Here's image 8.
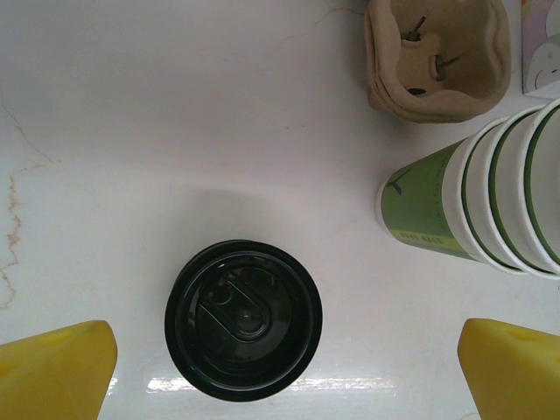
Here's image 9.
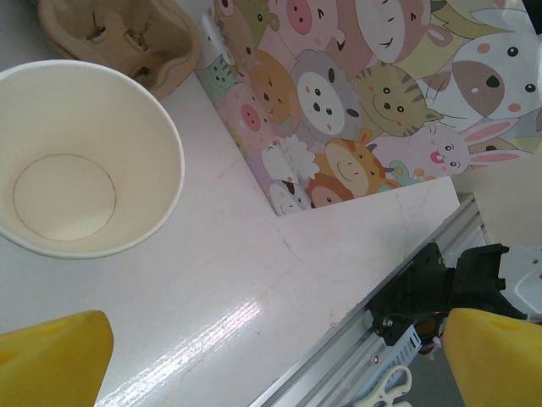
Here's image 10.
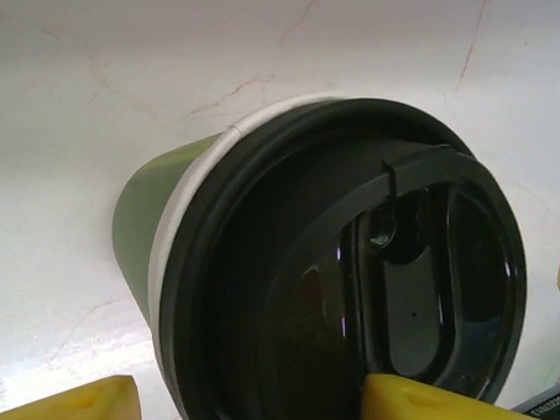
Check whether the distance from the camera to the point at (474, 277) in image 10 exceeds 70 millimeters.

yep

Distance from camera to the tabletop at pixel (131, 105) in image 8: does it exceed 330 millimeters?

nope

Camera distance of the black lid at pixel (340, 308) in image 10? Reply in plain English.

The black lid at pixel (340, 308) in image 10 sits about 88 millimeters away.

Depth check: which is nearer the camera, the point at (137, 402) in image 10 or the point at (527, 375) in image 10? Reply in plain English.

Closer: the point at (137, 402) in image 10

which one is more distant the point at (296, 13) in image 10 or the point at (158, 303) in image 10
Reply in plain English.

the point at (296, 13) in image 10

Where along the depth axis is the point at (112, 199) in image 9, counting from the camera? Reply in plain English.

Close to 244 millimeters.

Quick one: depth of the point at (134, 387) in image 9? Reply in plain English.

Depth: 266 millimeters.

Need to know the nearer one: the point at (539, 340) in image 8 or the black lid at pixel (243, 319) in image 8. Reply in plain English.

The nearer one is the point at (539, 340) in image 8.

